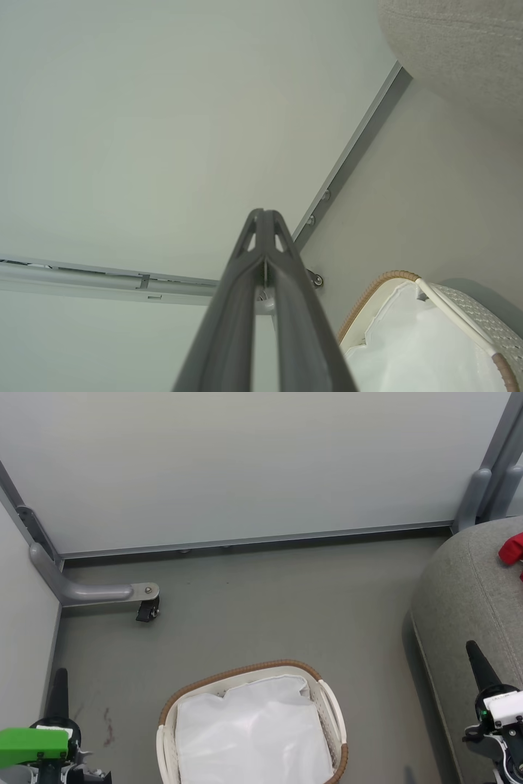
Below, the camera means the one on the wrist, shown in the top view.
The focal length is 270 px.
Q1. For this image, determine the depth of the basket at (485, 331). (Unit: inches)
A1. Looks like 11.3in.

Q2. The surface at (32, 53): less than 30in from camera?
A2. yes

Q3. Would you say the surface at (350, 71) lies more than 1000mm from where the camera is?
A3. no

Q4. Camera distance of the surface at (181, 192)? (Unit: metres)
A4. Somewhere near 0.676m.

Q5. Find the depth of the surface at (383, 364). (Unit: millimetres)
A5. Close to 456mm.

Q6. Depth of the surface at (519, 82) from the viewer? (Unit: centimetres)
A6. Somewhere near 16.6cm.

